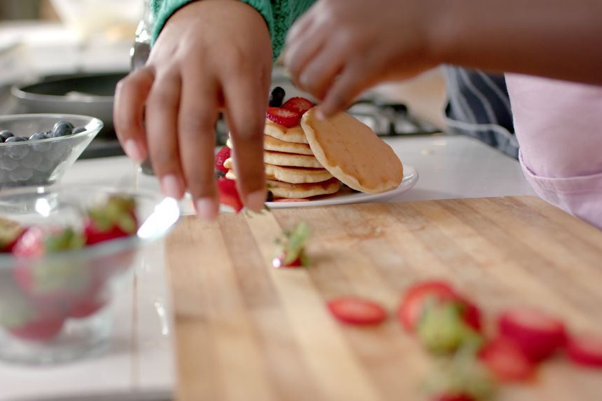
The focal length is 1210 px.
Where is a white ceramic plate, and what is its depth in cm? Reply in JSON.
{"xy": [352, 194], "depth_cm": 92.7}
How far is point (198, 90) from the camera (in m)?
0.75
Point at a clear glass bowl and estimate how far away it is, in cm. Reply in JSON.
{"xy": [48, 281], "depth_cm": 66.0}
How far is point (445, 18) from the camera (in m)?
0.69
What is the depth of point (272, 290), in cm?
74.7
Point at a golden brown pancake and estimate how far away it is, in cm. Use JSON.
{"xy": [298, 188], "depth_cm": 93.0}
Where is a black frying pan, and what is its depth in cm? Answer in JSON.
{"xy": [73, 96], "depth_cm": 120.0}
